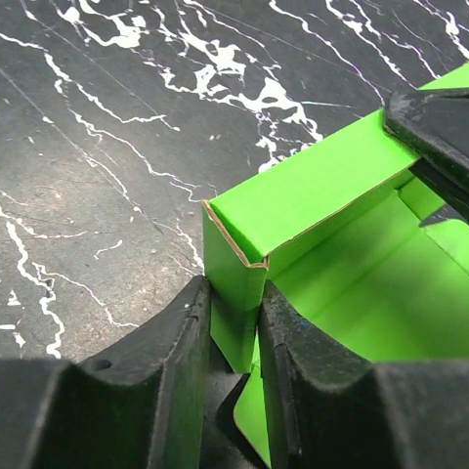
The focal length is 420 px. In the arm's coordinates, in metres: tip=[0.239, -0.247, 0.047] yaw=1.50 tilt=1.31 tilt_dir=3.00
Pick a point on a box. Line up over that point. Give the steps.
Box: at (401, 285)
Where the gripper would land: (232, 288)
Error right in the image ≈ 0.090 m
Error up in the image ≈ 0.017 m
Image right, in the arm's axes = (cos(yaw), sin(yaw)) = (cos(1.50), sin(1.50)) = (0.071, 0.997)
Image up, in the arm's axes = (-sin(yaw), cos(yaw)) = (-0.997, 0.071)
Move = error right × image right + error up × image up = 0.090 × (0.071, 0.997) + 0.017 × (-0.997, 0.071) = (-0.011, 0.091) m
Goal = tip + move = (0.239, -0.247) + (-0.011, 0.091) = (0.228, -0.156) m
Distance to move = √((-0.011)² + 0.091²) = 0.092 m
Lined up already (within 0.02 m)? 0.092 ≥ 0.02, so no
